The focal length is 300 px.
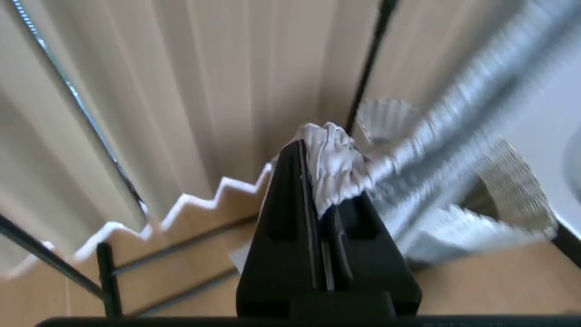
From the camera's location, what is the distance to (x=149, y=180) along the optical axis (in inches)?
37.65

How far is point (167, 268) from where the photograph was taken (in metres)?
1.008

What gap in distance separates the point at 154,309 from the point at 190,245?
0.223m

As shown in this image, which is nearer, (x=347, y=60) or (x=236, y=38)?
(x=236, y=38)

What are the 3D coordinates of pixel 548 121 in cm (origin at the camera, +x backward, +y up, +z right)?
(-107.0, 14.9, 92.3)

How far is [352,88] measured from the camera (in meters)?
1.025

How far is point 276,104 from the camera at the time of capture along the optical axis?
100.5cm

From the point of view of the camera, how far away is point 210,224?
3.670 feet

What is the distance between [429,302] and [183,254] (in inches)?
34.01

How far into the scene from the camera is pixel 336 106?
1073 mm

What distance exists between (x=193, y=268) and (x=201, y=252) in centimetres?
6.0

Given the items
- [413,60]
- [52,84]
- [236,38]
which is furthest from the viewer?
[413,60]

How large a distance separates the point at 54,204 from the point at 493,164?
1305mm

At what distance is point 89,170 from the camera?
816mm

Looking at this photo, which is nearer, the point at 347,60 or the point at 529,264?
the point at 347,60

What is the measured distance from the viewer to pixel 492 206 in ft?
2.992

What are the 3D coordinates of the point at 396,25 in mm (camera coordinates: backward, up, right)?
(-915, 421, 322)

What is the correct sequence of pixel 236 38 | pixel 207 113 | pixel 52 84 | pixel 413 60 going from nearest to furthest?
pixel 52 84, pixel 236 38, pixel 207 113, pixel 413 60

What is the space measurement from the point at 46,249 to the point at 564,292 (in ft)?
5.288

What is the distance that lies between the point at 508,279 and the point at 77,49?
147.6 centimetres

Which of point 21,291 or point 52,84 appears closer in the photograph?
point 52,84

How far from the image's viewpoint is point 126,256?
1.018 meters

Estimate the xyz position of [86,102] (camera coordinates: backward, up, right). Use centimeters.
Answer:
(-65.2, 13.4, -45.4)
